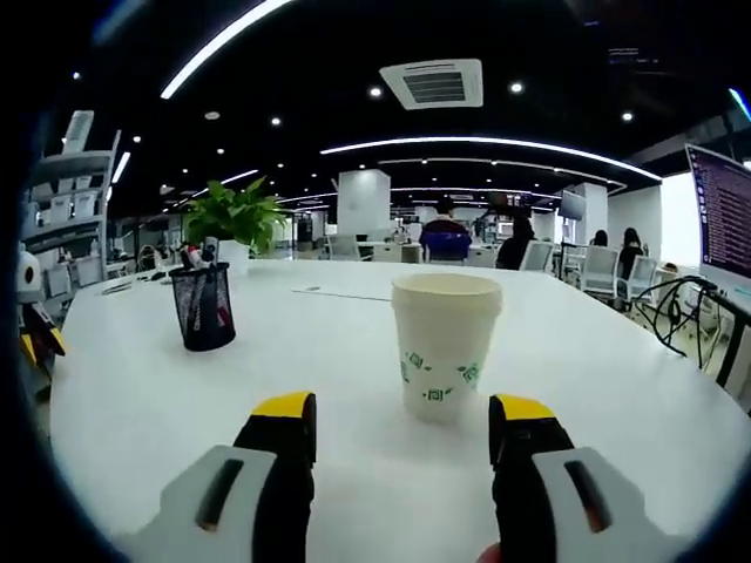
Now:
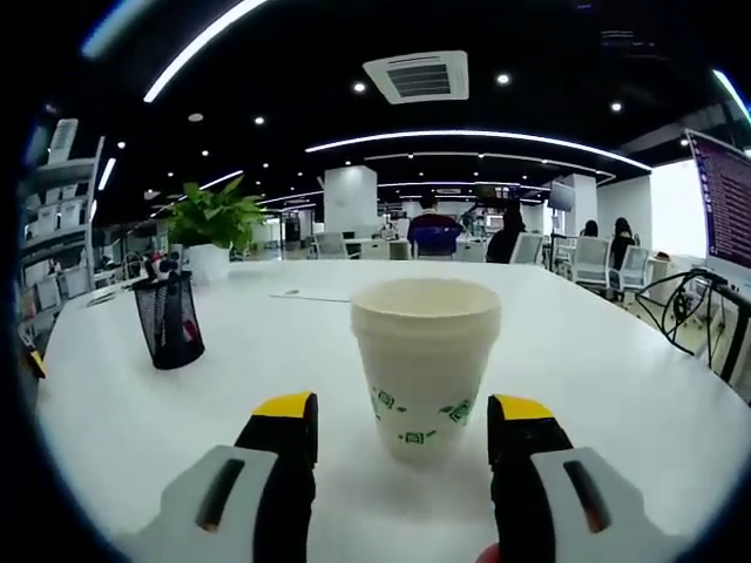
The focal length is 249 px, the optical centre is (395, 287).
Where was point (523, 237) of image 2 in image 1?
[533, 245]
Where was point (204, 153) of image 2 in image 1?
[220, 151]
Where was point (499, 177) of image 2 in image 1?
[511, 184]
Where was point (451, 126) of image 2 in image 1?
[464, 132]
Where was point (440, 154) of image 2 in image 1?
[453, 160]
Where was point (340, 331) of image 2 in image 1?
[363, 322]
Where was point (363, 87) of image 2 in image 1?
[378, 92]
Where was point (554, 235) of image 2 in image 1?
[564, 243]
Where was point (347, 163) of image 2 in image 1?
[361, 166]
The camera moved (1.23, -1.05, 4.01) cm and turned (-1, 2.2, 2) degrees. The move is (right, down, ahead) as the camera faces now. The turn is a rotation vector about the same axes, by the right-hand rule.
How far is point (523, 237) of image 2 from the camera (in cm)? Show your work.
Same point in image 1: (533, 245)
Lens distortion: too large to triangulate
Depth ~ 219.2 cm
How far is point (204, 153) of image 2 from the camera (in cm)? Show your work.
Same point in image 1: (220, 151)
Lens distortion: too large to triangulate
Depth ~ 306.3 cm
